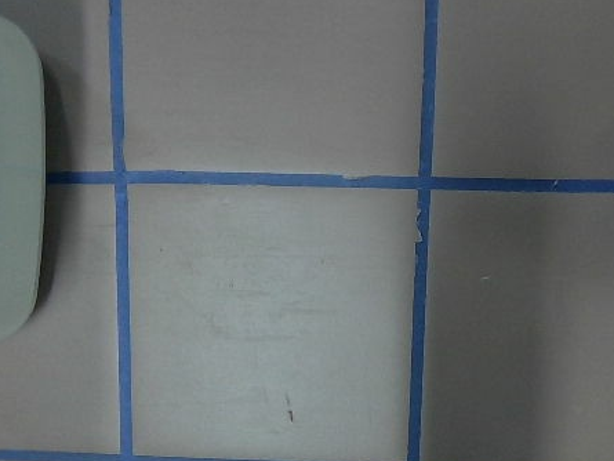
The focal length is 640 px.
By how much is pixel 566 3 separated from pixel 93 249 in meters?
0.419

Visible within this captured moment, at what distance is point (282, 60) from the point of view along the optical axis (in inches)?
19.85

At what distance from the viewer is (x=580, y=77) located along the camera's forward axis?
47.9cm

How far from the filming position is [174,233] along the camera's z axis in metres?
0.527

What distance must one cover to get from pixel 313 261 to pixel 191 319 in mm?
113

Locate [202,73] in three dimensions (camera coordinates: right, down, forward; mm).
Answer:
(-82, -122, 512)

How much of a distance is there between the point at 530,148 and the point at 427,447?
10.17 inches

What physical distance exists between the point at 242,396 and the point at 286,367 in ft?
0.149

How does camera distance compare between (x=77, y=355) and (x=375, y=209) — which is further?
(x=77, y=355)

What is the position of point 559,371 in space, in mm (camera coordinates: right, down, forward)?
(205, 115, 502)

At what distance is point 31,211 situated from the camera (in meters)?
0.502

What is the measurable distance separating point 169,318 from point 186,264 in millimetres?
48

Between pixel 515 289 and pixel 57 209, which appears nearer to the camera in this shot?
pixel 515 289

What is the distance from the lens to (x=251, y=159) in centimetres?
51.4

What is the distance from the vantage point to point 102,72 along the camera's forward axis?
521 mm

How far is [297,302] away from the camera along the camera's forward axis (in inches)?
20.52

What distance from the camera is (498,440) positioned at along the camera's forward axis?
513 millimetres

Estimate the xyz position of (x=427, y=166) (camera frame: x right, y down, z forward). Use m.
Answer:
(0.094, -0.051, 0.499)

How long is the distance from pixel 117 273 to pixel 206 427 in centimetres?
14.8

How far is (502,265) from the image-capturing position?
1.638 feet
